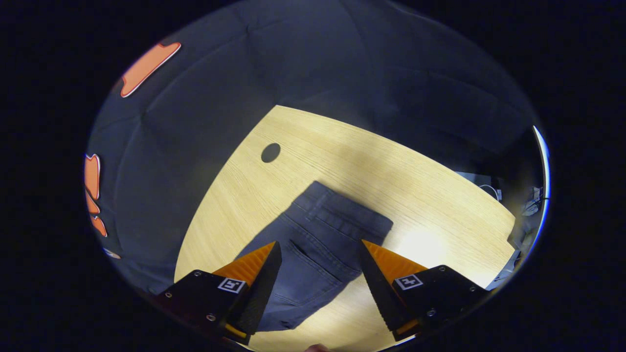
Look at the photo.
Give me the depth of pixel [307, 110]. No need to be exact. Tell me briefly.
Close to 53 cm.

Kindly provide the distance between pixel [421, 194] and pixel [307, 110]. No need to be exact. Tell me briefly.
I'd say 50 cm.

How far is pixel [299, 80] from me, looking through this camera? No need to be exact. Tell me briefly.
I'd say 41 cm.

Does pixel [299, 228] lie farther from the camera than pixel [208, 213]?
No

